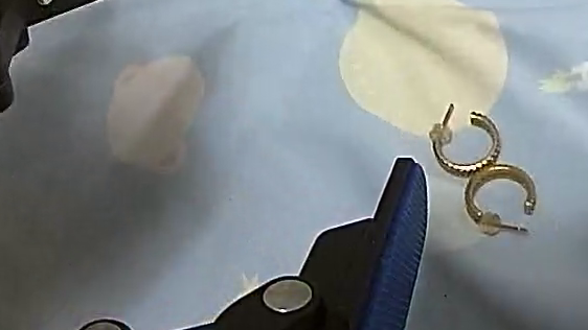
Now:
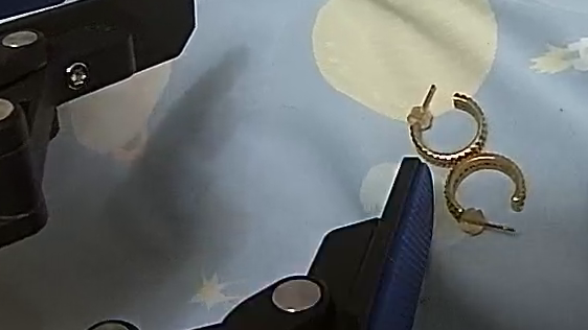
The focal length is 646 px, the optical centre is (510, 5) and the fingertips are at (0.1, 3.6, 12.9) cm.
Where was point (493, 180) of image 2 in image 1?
[507, 188]
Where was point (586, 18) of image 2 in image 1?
[587, 44]
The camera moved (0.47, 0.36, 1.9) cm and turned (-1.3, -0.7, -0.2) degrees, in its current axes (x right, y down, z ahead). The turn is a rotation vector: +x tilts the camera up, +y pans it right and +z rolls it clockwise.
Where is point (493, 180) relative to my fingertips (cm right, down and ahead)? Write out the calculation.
Same point in image 1: (507, 188)
Lens distortion: small
Corrected for the turn = (507, 188) rotated by (1.3, 0.7, 0.2) degrees = (514, 172)
Disparity in x = 514 − 493 = 21 px
Pixels from centre = 514 − 510 = 4 px
Depth = (focal length × move right − pixels from centre × move ahead) ÷ disparity = (646 × 0.47 − 4 × 1.9) ÷ 21 = (303.62 − 7.6) ÷ 21 = 296.02 ÷ 21 = 14.1 cm
Right of the camera ≈ -0.4 cm
Down from the camera ≈ 4.0 cm
Offset = (right, down, depth) − fingertips = (-0.4, 4.0, 14.1) − (0.1, 3.6, 12.9) = (-0.5, 0.4, 1.2) cm
Between the fingers? maybe
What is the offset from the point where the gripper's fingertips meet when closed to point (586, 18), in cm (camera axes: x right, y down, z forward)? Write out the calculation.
Same point in image 1: (587, 44)
Lens distortion: small
Corrected for the turn = (587, 44) rotated by (1.3, 0.7, 0.2) degrees = (595, 30)
Disparity in y = 30 − 18 = 12 px
Pixels from centre = 30 − 5 = 25 px
Depth = (focal length × move down − pixels from centre × move ahead) ÷ disparity = (646 × 0.36 − 25 × 1.9) ÷ 12 = (232.56 − 47.5) ÷ 12 = 185.06 ÷ 12 = 15.4 cm
Right of the camera = (x − centre x) × depth ÷ focal length = (586 − 510) × 15.4 ÷ 646 = 1.8 cm
Down from the camera = (y − centre y) × depth ÷ focal length = (18 − 5) × 15.4 ÷ 646 = 0.3 cm
Offset = (right, down, depth) − fingertips = (1.8, 0.3, 15.4) − (0.1, 3.6, 12.9) = (1.7, -3.3, 2.5) cm
Between the fingers? no
